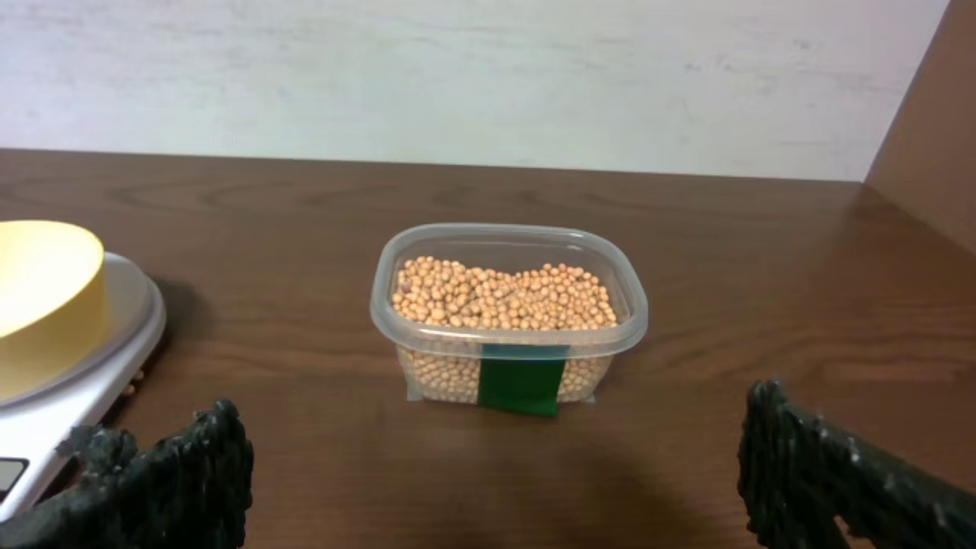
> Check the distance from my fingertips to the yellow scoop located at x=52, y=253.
32 cm
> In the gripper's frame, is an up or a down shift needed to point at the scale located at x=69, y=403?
down
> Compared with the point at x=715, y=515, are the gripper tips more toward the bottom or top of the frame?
top
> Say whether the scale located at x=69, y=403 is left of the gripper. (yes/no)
yes
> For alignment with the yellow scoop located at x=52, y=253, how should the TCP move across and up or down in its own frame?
25 cm to the left, 4 cm down
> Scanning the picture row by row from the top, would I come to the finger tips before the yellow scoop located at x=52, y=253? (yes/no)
no
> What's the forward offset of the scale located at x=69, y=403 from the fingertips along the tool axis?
14 cm
